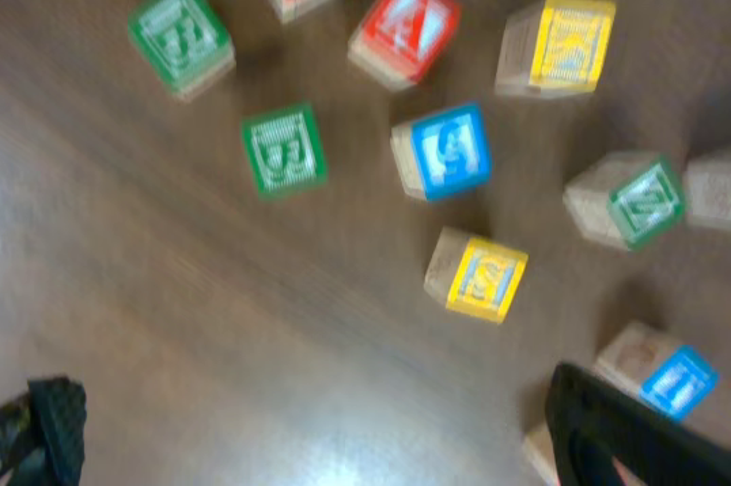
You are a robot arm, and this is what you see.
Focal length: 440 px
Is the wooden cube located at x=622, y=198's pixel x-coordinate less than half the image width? No.
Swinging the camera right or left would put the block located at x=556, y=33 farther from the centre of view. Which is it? Left.
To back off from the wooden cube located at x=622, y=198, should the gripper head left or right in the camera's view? Left.
